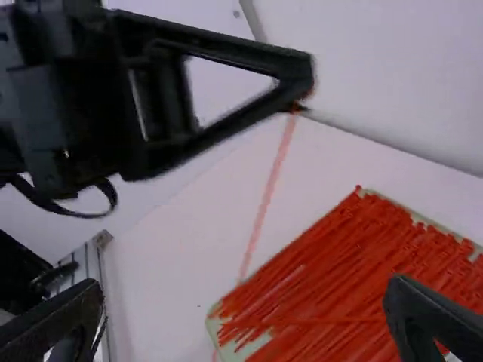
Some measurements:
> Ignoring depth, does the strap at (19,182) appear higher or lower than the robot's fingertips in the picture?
The strap at (19,182) is higher in the picture.
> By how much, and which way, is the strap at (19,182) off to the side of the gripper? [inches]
Roughly 4.3 inches to the left.
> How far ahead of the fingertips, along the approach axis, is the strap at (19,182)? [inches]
Roughly 2.3 inches ahead of the tips.
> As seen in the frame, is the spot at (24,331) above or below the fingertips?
The spot at (24,331) appears below the fingertips in the frame.
